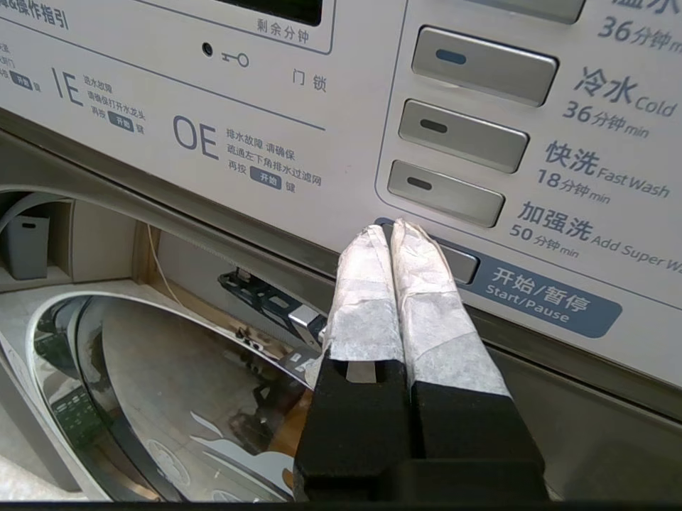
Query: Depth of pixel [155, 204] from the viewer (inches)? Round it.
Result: 7 inches
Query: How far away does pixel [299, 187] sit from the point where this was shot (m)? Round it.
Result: 0.14 meters
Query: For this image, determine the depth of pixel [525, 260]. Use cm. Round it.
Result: 12 centimeters
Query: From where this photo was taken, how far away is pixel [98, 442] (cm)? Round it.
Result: 50 centimeters
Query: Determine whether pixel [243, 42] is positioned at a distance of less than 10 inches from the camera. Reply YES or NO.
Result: YES
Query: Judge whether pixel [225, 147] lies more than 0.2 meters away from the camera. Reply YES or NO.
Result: NO
